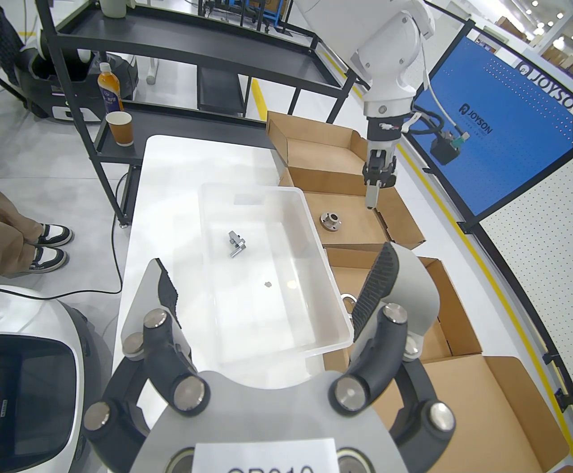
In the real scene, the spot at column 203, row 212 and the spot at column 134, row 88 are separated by 1.48 m, point to point.
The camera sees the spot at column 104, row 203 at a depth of 1.04 m.
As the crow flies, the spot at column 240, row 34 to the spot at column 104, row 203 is 0.98 m.
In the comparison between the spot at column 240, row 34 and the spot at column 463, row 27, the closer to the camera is the spot at column 240, row 34.
